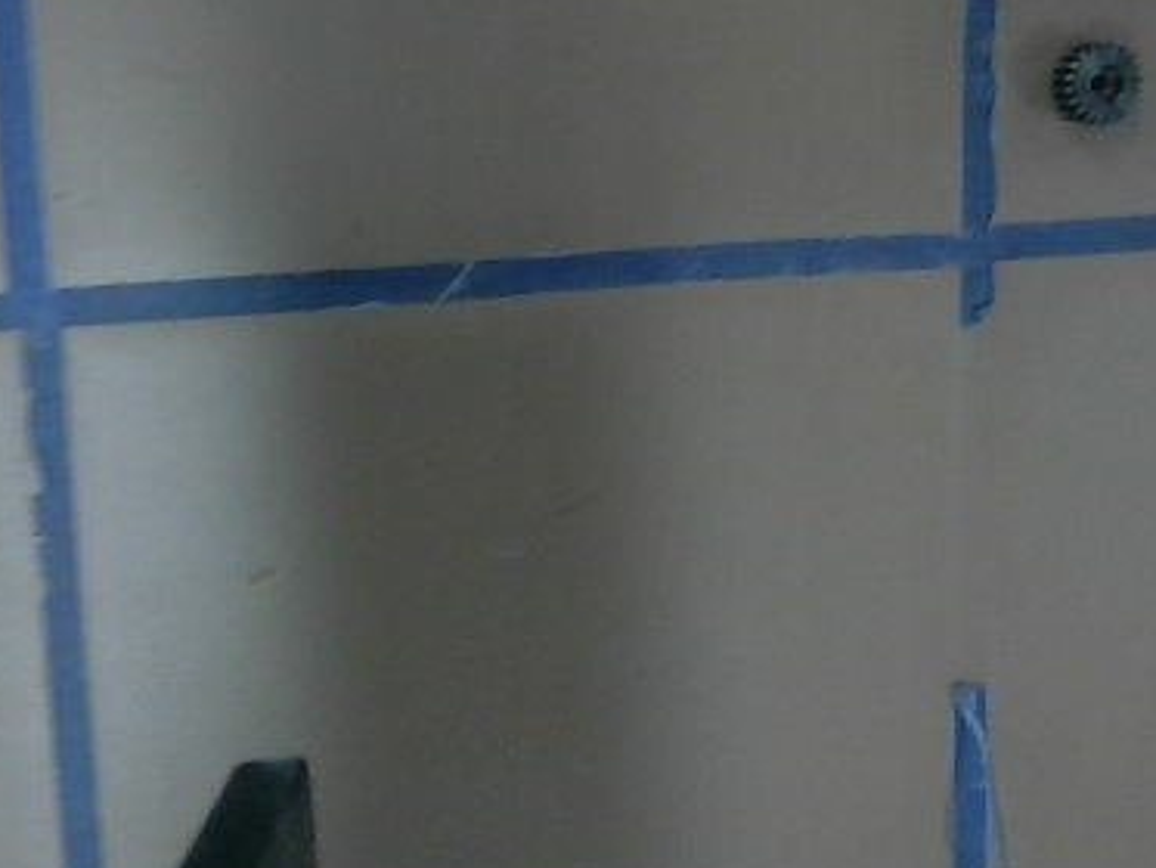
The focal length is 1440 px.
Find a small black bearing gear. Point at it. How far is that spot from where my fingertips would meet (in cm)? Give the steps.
Where the fingertips would meet: pixel (742, 784), depth ≈ 16.0 cm
Small black bearing gear: pixel (1095, 79), depth ≈ 38.1 cm
Ahead = object depth - fingertip depth = 38.1 - 16.0 = 22.1 cm
Right of the fingertips ≈ 11.1 cm
Down from the fingertips ≈ -10.8 cm
Total distance = sqrt(ahead^2 + right^2 + down^2) = sqrt(22.1^2 + 11.1^2 + (-10.8)^2) = 27.0 cm
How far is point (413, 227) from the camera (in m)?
0.366
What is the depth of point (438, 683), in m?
0.384
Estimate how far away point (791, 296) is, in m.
0.381
